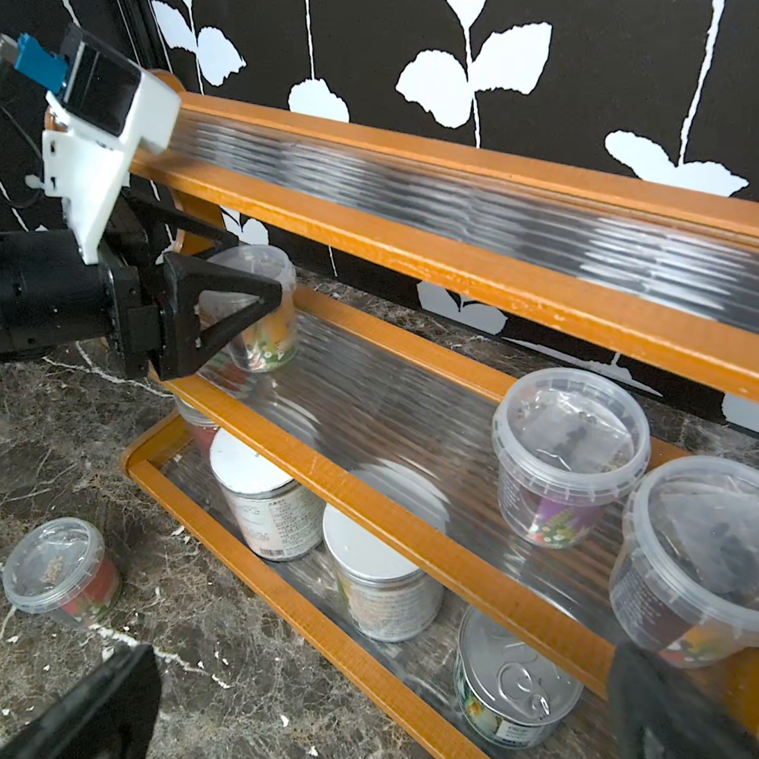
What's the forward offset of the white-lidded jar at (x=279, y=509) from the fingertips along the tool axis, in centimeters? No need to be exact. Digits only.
22
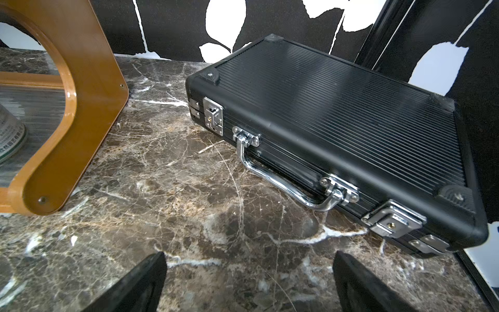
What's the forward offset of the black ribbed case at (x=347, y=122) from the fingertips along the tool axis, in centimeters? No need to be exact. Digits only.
12
